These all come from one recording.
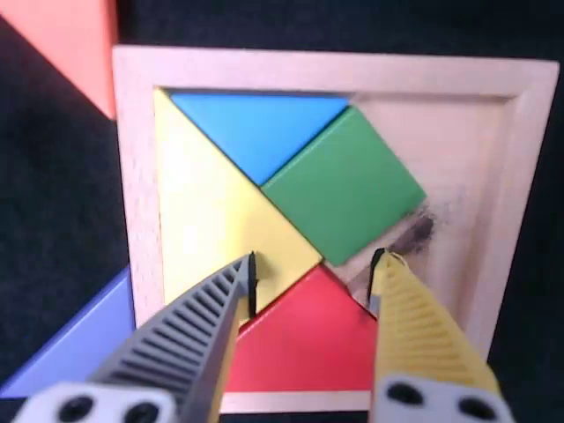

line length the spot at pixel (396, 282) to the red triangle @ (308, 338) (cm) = 4.2
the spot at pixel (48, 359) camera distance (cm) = 13.5
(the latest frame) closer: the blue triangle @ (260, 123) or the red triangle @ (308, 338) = blue triangle
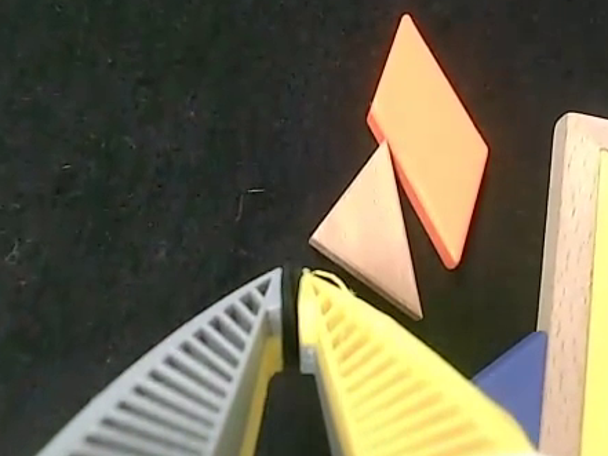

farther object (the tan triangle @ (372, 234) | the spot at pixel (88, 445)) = tan triangle @ (372, 234)
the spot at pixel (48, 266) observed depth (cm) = 16.2
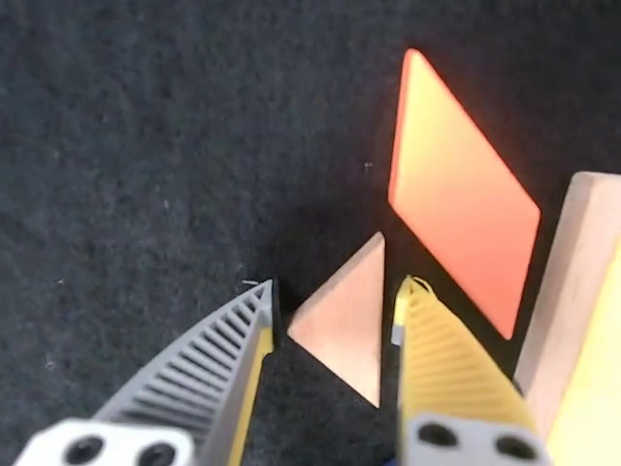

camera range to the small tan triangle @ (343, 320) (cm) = 11.4
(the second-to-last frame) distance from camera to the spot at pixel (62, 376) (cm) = 15.6
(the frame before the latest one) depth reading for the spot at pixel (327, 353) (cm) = 11.1
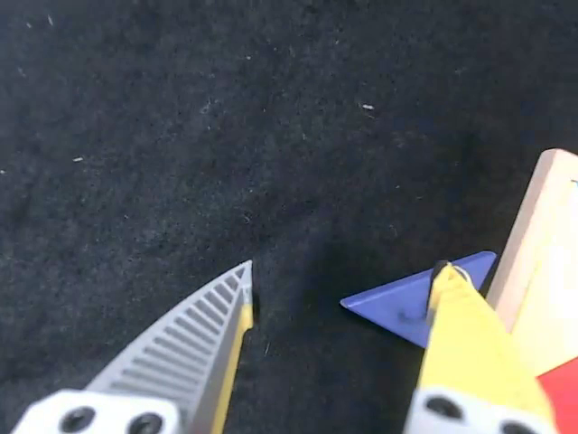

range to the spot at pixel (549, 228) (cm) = 16.9
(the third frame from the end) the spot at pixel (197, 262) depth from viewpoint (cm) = 16.5
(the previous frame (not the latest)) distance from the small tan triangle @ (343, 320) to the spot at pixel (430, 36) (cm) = 7.0
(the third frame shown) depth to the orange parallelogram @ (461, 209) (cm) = 10.3
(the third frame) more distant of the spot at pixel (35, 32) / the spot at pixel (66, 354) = spot at pixel (66, 354)
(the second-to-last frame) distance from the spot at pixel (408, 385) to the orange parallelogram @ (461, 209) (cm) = 4.2
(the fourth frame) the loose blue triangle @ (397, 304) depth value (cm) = 16.2
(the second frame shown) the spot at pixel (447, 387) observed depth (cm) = 9.7
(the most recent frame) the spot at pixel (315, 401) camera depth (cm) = 16.9
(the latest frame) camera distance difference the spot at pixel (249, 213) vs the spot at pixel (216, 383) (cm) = 7.6
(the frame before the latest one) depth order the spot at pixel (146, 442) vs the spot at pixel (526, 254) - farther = spot at pixel (526, 254)
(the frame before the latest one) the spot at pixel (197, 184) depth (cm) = 10.8
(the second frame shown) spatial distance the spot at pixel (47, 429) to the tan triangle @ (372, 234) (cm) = 9.0
